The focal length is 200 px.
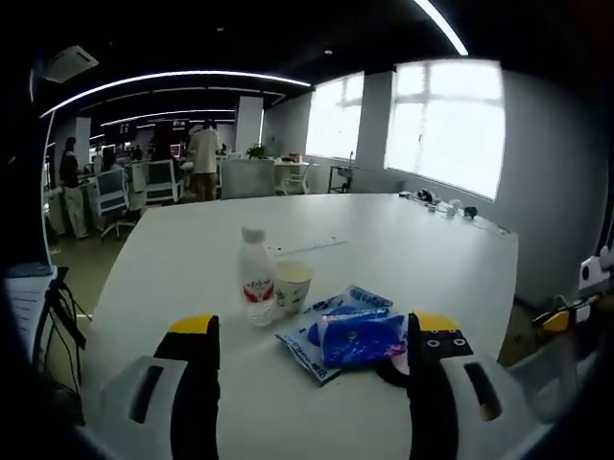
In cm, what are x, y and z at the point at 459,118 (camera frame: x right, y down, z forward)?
(179.0, -134.1, 173.6)

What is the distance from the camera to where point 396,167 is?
2.735m

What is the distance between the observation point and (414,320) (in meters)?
0.086

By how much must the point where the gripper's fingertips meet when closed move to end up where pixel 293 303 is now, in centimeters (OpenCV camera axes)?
(-3.3, 8.2, 21.1)

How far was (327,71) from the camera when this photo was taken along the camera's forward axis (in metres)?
3.364

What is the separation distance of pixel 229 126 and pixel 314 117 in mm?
2749

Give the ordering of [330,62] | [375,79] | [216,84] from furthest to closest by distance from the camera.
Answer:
[216,84] → [330,62] → [375,79]

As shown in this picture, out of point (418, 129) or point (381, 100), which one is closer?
point (418, 129)

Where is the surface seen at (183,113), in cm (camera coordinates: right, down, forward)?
(-397.6, -348.9, 453.0)

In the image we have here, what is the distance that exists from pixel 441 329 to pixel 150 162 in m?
2.801

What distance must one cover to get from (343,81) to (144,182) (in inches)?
154.47

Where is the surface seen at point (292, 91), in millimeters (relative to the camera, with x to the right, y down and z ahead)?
(-598, -3800, 4726)

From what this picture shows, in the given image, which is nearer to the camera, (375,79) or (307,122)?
(375,79)

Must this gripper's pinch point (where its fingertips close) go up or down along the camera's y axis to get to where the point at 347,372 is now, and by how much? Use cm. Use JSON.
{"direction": "down", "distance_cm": 16.3}

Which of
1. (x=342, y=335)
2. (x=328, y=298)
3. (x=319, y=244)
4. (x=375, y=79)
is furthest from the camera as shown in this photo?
(x=375, y=79)

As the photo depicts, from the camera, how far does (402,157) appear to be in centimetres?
261.5

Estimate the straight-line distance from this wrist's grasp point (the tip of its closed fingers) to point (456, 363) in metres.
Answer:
0.094

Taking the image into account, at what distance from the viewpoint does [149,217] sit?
0.677m

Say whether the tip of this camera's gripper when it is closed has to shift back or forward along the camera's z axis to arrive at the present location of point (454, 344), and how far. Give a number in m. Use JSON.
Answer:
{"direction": "back", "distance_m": 0.065}

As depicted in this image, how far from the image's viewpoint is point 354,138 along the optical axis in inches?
133.83

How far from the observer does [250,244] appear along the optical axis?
0.259 m

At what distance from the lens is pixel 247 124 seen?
5.033 metres

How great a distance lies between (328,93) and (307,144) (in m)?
1.357

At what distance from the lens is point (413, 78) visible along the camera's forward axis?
206.6cm

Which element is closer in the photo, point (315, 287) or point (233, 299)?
point (233, 299)

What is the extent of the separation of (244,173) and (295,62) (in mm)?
3187

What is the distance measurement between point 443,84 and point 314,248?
9.237 feet
